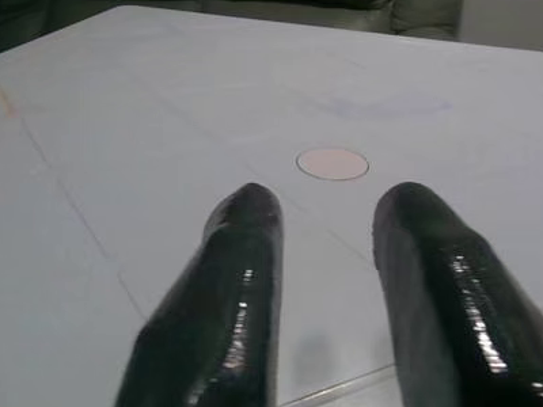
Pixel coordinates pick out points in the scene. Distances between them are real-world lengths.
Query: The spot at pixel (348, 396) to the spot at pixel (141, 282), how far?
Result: about 10.5 centimetres
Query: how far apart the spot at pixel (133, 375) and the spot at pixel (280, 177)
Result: about 28.6 centimetres
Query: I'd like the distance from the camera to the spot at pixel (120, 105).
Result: about 44.7 centimetres
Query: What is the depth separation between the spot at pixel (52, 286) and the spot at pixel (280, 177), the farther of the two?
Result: about 9.8 centimetres
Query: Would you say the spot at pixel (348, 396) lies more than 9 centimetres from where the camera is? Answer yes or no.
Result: yes
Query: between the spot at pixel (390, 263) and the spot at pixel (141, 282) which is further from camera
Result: the spot at pixel (141, 282)
